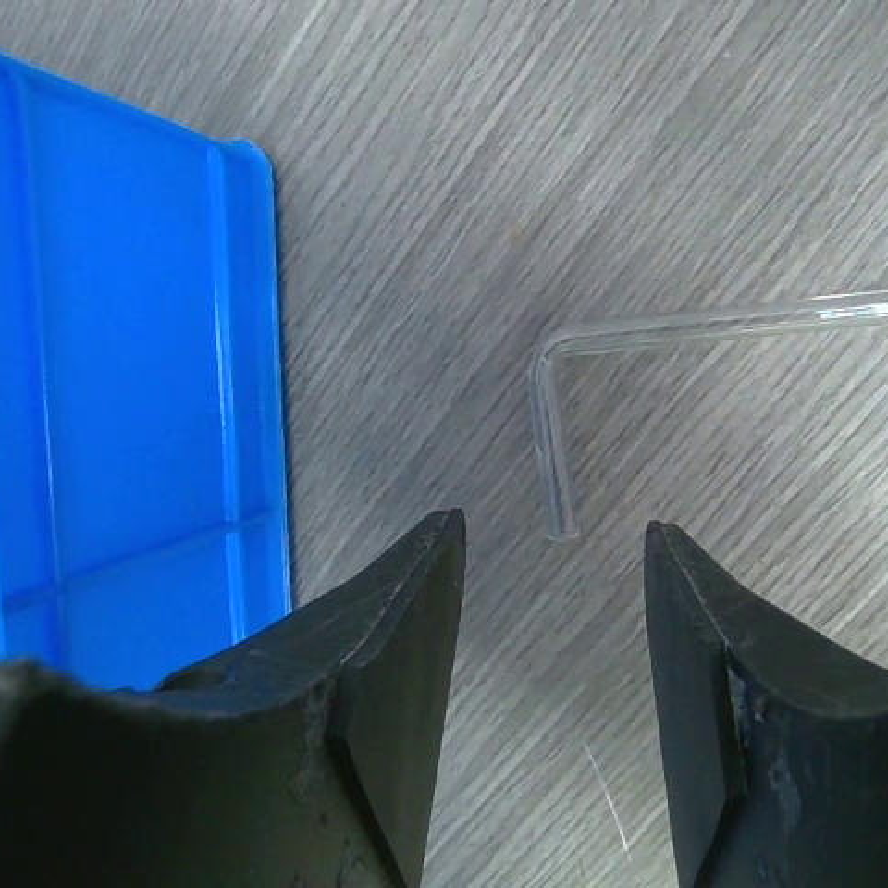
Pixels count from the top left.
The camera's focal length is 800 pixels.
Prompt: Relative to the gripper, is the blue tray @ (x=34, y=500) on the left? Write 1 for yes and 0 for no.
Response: 1

